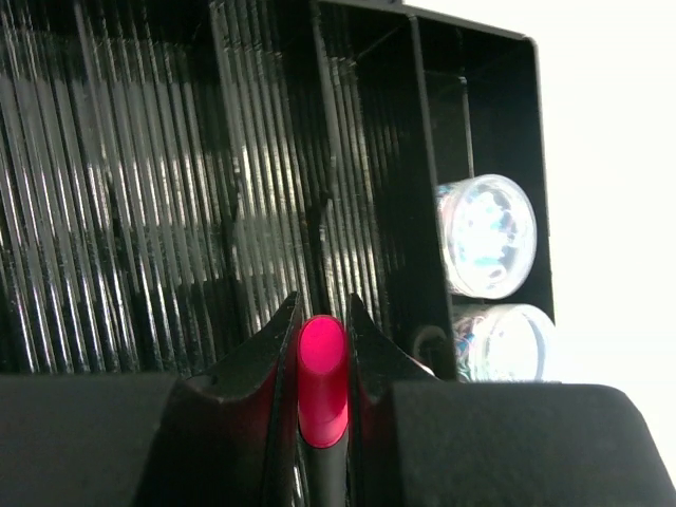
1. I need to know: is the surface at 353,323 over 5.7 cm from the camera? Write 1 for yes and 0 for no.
1
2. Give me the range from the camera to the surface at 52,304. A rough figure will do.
15 cm.
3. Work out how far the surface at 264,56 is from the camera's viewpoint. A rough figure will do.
19 cm.
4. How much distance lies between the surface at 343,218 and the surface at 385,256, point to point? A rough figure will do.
3 cm.
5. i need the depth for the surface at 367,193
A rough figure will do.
22 cm.
